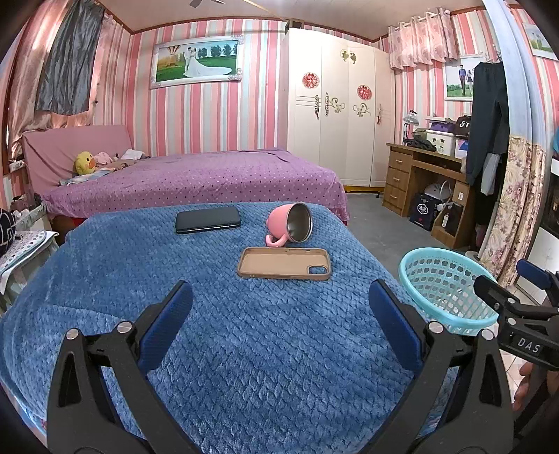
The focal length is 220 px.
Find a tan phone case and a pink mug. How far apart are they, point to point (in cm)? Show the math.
Tan phone case: pixel (259, 262), depth ~ 36.1 cm
Pink mug: pixel (297, 218), depth ~ 45.1 cm
Offset across the image ~ 10.5 cm
Depth offset = 45.1 - 36.1 = 9.0 cm
Total distance = sqrt(offset across the image**2 + depth offset**2) = sqrt(10.5**2 + 9.0**2) = 13.8 cm
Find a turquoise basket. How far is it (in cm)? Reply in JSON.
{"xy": [437, 278], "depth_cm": 40.4}
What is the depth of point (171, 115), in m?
2.48
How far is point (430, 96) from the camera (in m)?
1.79
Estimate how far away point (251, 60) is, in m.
2.39
